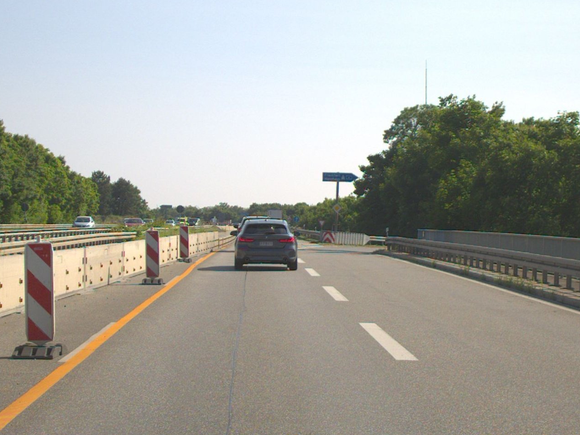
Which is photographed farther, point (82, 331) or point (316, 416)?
point (82, 331)

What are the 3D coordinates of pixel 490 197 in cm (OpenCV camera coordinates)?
(827, -81, 6472)

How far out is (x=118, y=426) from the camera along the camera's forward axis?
1100 cm

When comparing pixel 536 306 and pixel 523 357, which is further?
pixel 536 306

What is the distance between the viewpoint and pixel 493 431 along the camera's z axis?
11.3 meters

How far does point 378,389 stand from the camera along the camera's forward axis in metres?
13.8

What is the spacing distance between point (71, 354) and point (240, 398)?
3.91 meters

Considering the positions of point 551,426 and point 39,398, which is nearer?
point 551,426

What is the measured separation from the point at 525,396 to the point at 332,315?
10.6m

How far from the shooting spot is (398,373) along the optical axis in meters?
15.3

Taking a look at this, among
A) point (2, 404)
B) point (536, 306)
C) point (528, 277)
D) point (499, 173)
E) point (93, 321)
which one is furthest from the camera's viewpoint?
point (499, 173)

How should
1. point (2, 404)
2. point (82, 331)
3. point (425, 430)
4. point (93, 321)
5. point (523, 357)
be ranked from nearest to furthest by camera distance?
point (425, 430) < point (2, 404) < point (523, 357) < point (82, 331) < point (93, 321)

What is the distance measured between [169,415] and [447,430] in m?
2.10

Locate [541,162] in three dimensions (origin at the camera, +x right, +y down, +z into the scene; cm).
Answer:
(995, -216, 6220)

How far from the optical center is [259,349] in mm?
17693

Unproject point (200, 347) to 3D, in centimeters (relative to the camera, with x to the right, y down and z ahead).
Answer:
(-102, 147, 1788)

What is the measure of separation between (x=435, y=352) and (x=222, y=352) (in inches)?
97.3

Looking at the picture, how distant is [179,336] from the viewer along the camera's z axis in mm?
19305

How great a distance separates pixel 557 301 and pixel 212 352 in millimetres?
13054

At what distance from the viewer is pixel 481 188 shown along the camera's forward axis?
216ft

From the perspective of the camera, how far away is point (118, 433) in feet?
35.1

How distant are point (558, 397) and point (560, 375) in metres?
2.02

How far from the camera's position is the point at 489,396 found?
13492mm
